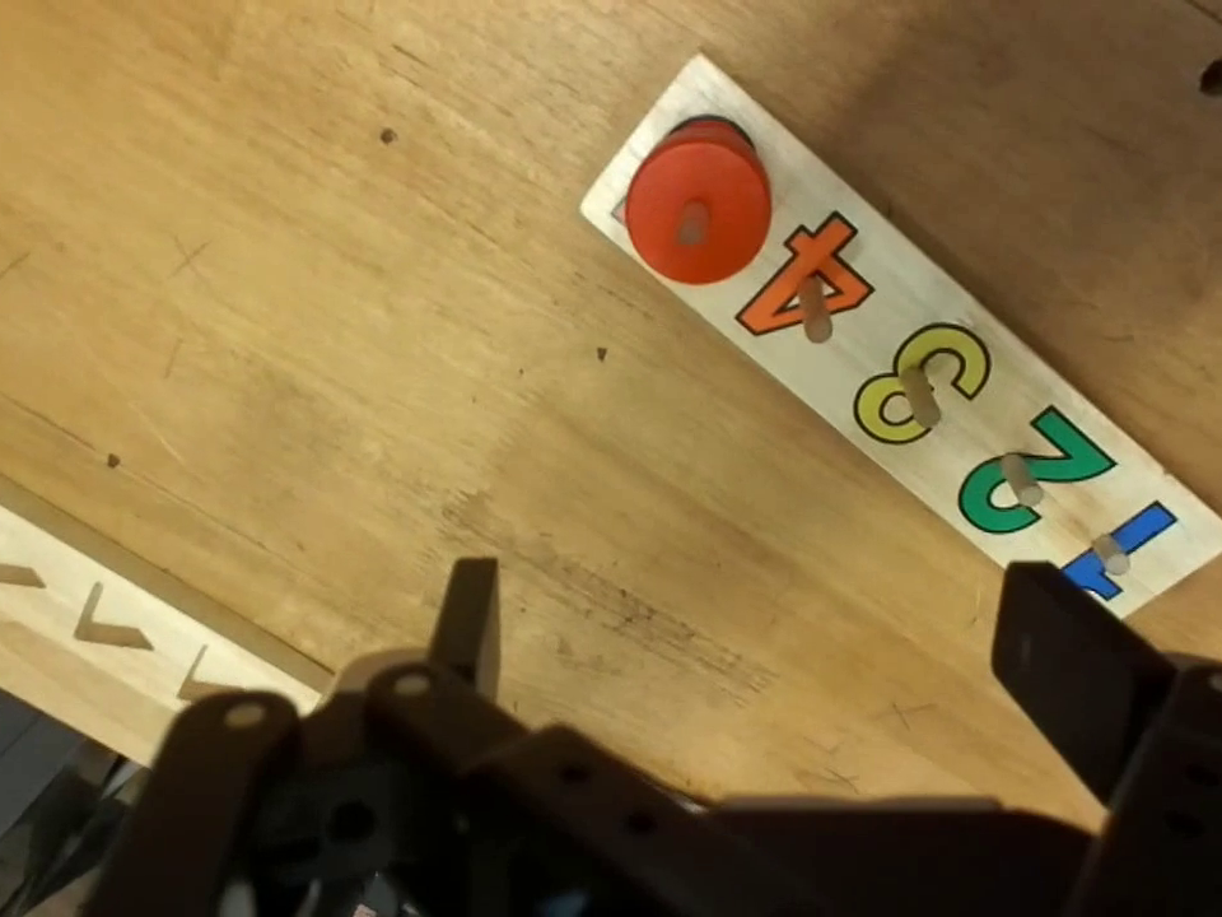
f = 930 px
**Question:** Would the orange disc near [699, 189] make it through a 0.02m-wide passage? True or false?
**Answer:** false

